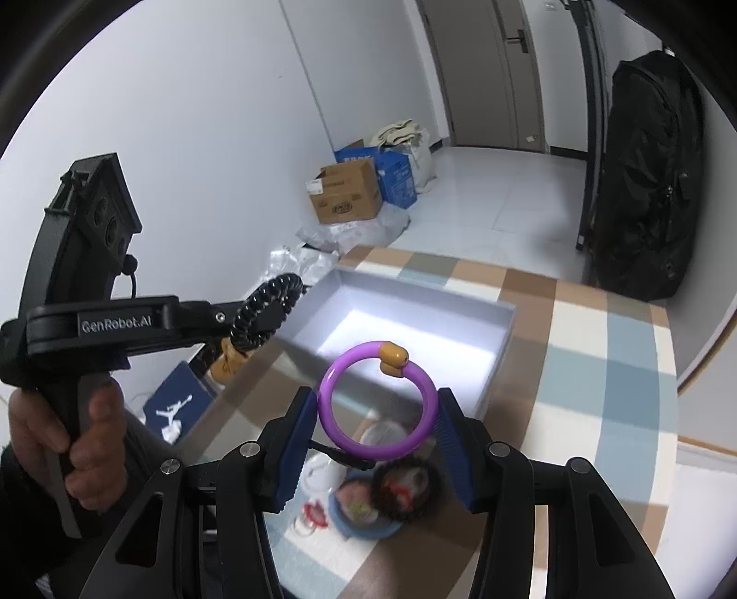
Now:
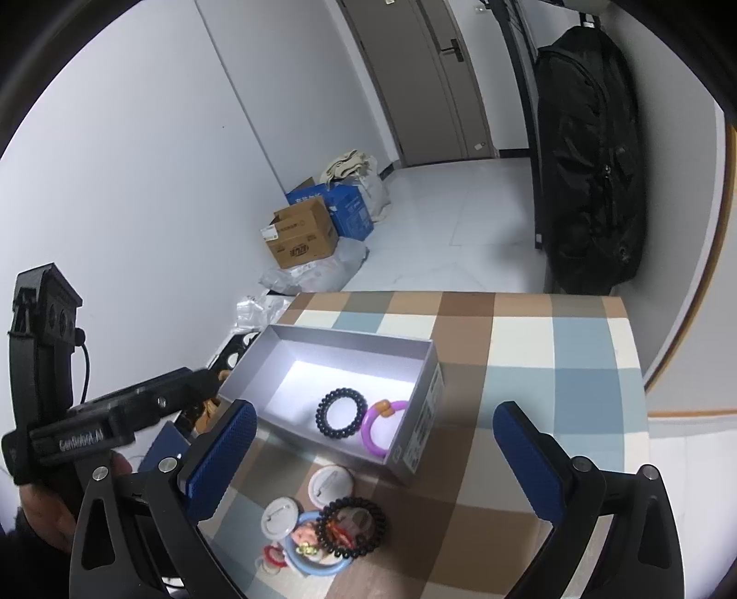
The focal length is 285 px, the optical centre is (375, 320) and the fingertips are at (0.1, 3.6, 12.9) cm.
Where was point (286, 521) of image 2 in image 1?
[330, 478]
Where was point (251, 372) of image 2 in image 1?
[310, 314]
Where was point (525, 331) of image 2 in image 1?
[582, 319]
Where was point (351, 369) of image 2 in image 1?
[415, 325]
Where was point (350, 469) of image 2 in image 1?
[408, 426]
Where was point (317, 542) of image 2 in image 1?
[368, 501]
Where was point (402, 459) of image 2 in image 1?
[478, 416]
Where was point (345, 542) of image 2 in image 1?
[403, 503]
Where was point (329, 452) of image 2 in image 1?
[389, 406]
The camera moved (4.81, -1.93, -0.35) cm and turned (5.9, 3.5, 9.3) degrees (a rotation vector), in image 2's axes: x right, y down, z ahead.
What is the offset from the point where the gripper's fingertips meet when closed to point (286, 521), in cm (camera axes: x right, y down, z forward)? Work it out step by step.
Same point in image 1: (330, 478)
Lens distortion: too large to triangulate
Depth ≈ 17.7 cm
Right of the camera ≈ -7.1 cm
Down from the camera ≈ 15.9 cm
From the fingertips = (right, down, depth) - fingertips = (-7.1, 15.9, 17.7) - (0.1, 3.6, 12.9) = (-7.2, 12.3, 4.8) cm
Between the fingers? no
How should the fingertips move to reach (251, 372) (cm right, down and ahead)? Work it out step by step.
Same point in image 1: (310, 314)
Lens distortion: too large to triangulate
Depth ≈ 26.8 cm
Right of the camera ≈ -12.6 cm
Down from the camera ≈ 5.4 cm
From the fingertips = (right, down, depth) - fingertips = (-12.6, 5.4, 26.8) - (0.1, 3.6, 12.9) = (-12.7, 1.8, 13.9) cm
Between the fingers? no
